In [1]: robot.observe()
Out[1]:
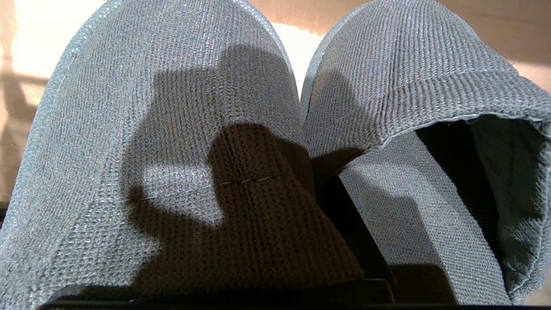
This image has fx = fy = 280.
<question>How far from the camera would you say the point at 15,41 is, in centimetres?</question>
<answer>About 48.2 centimetres</answer>
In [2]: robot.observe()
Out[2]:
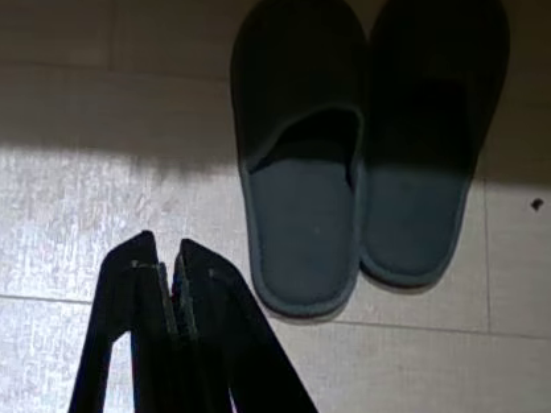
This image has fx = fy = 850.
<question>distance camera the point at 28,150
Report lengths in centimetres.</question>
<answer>About 66.1 centimetres</answer>
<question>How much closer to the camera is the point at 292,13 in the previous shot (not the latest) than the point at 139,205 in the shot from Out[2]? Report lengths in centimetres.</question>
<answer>17.4 centimetres</answer>
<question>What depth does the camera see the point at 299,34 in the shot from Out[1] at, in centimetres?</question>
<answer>About 49.5 centimetres</answer>
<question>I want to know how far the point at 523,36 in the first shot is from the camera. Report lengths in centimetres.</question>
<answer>About 50.7 centimetres</answer>
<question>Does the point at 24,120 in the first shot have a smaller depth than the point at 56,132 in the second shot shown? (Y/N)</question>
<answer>Y</answer>
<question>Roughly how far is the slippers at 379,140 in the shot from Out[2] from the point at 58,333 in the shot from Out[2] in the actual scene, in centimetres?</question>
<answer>About 28.9 centimetres</answer>
